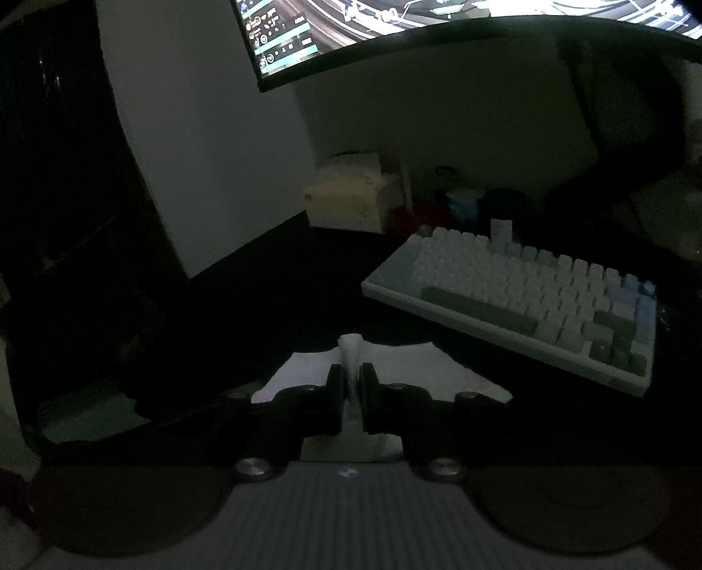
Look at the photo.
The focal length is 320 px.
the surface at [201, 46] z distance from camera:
0.737 m
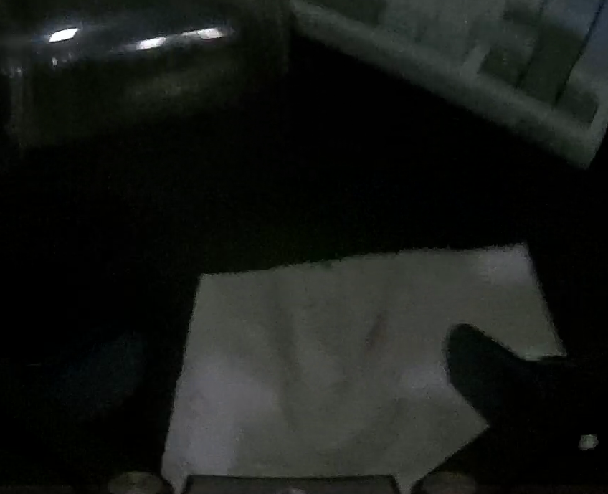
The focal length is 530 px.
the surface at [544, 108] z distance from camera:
0.214 m
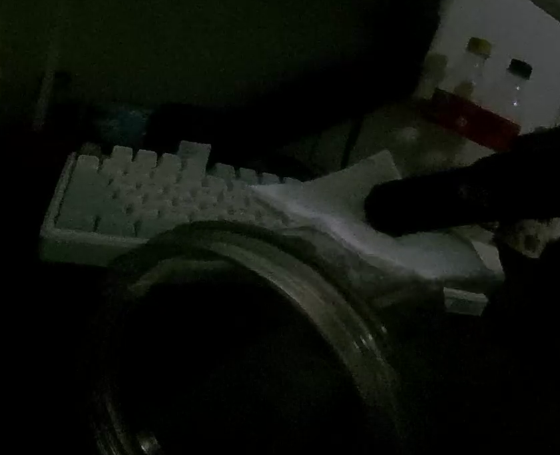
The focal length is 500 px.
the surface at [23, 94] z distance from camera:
0.415 m
